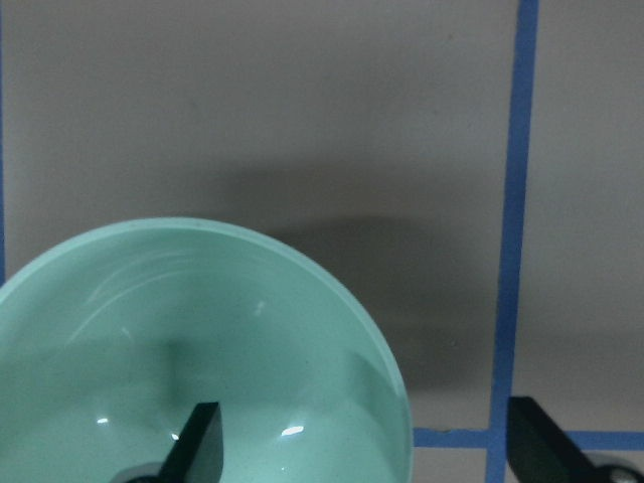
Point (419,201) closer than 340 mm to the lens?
yes
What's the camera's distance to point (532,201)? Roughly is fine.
roughly 207 mm
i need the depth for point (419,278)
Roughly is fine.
roughly 209 mm
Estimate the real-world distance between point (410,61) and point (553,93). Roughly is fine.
roughly 64 mm
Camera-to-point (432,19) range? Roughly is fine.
roughly 198 mm
